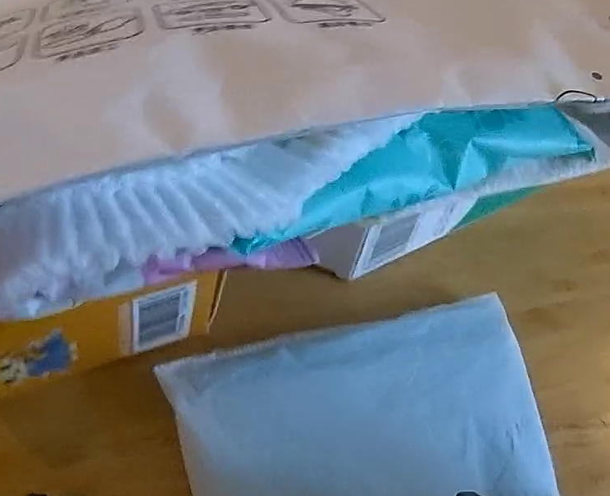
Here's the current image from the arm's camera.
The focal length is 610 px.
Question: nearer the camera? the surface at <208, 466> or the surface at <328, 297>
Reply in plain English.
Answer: Of the two, the surface at <208, 466> and the surface at <328, 297>, the one nearest the camera is the surface at <208, 466>.

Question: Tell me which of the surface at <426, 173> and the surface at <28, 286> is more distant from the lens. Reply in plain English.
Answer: Comparing the surface at <426, 173> with the surface at <28, 286>, the object at greater depth is the surface at <426, 173>.

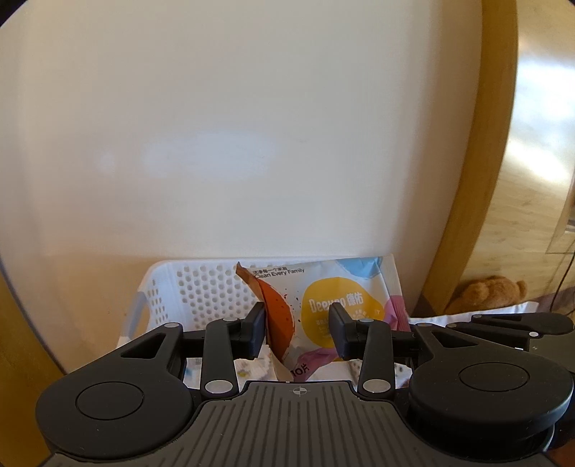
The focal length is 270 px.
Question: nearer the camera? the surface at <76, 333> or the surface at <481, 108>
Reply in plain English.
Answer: Of the two, the surface at <76, 333> and the surface at <481, 108>, the one nearest the camera is the surface at <481, 108>.

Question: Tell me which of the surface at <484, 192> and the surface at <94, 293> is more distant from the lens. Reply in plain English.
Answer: Comparing the surface at <484, 192> with the surface at <94, 293>, the object at greater depth is the surface at <94, 293>.

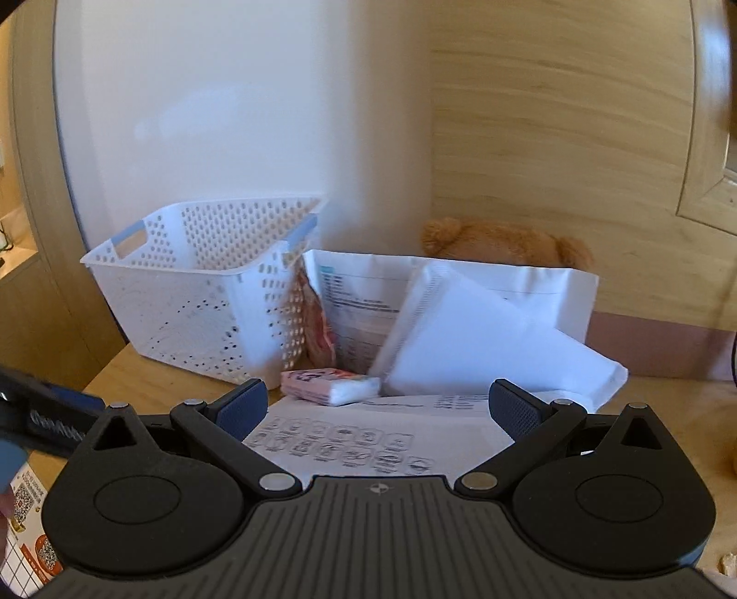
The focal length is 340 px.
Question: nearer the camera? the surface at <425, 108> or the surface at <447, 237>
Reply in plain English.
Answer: Of the two, the surface at <425, 108> and the surface at <447, 237>, the one nearest the camera is the surface at <447, 237>.

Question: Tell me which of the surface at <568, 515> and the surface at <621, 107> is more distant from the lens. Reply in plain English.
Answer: Comparing the surface at <568, 515> with the surface at <621, 107>, the object at greater depth is the surface at <621, 107>.

